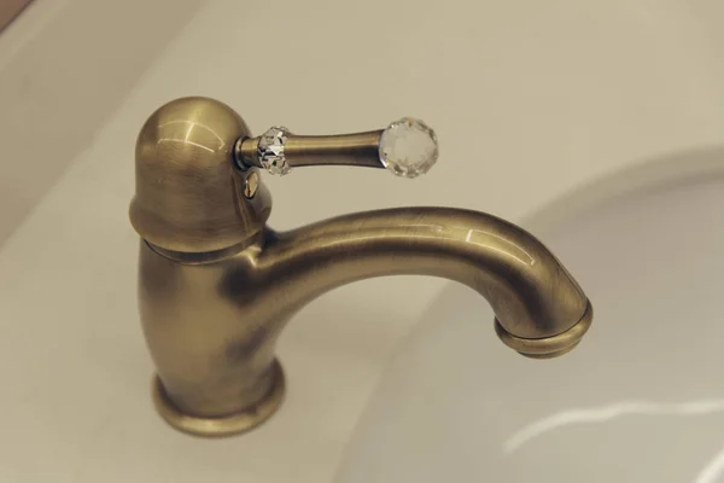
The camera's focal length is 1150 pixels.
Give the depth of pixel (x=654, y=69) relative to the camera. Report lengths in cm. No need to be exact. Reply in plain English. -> Pixel (x=654, y=69) appears at a camera distance of 69 cm.
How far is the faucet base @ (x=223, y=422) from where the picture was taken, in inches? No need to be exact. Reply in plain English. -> The estimated depth of the faucet base @ (x=223, y=422) from the camera is 21 in.
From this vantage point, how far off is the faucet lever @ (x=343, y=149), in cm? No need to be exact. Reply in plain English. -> The faucet lever @ (x=343, y=149) appears at a camera distance of 40 cm.
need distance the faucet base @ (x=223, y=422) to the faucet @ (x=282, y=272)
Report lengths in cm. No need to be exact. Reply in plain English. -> Straight-line distance, the faucet base @ (x=223, y=422) to the faucet @ (x=282, y=272): 11 cm.
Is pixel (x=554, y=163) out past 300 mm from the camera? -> Yes.
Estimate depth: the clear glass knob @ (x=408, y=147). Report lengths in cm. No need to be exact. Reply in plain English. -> The range from the camera to the clear glass knob @ (x=408, y=147) is 40 cm.
